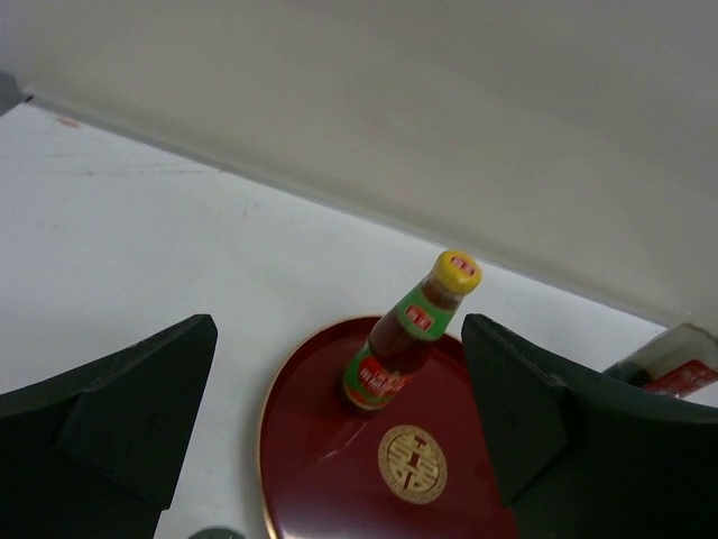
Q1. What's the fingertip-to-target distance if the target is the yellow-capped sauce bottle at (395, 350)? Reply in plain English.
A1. From the end effector fingertips to the yellow-capped sauce bottle at (395, 350) it is 205 mm.

